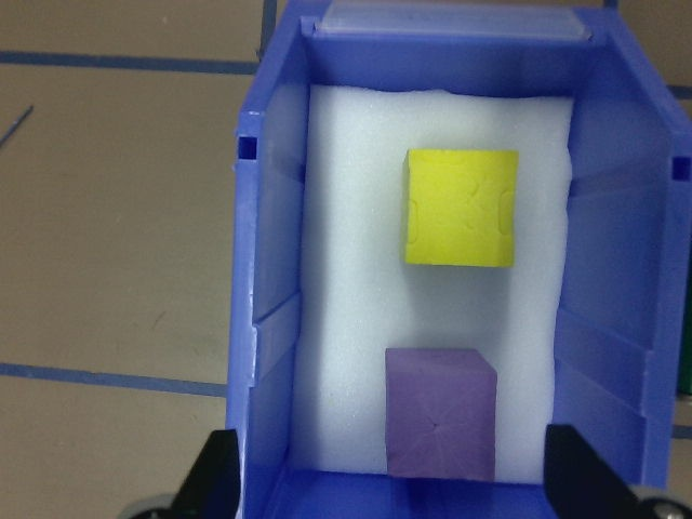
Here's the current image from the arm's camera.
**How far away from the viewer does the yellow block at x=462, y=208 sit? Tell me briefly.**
From where the picture was taken, the yellow block at x=462, y=208 is about 0.269 meters away.

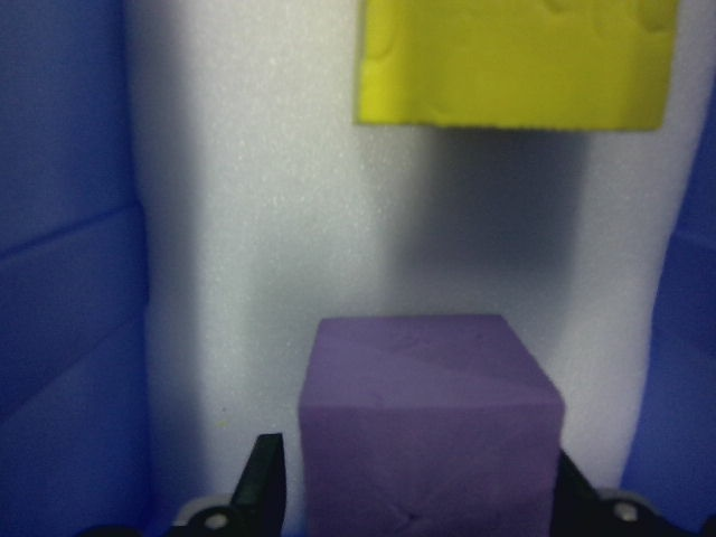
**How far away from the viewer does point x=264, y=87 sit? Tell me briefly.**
From where the picture was taken, point x=264, y=87 is about 0.161 meters away.

